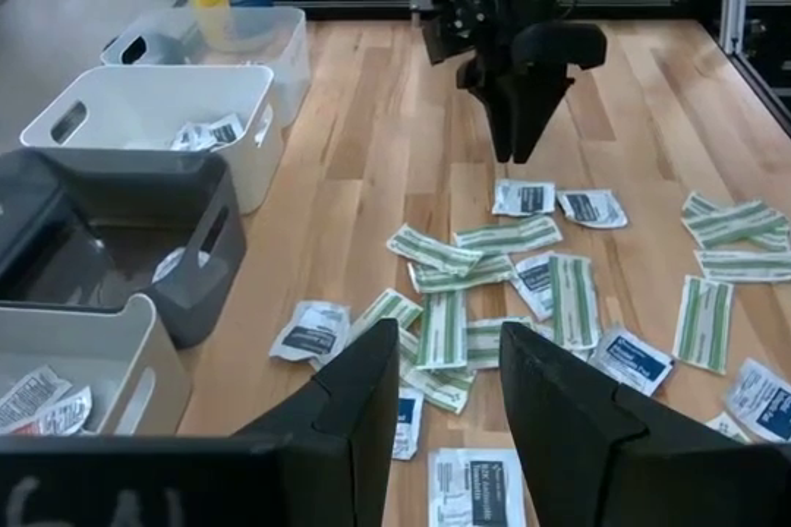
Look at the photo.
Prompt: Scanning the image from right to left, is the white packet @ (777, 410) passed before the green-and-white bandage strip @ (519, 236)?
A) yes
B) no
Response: A

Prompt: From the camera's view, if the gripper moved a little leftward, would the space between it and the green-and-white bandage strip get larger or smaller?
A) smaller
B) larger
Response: B

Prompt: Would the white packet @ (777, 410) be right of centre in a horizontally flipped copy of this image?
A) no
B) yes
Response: A

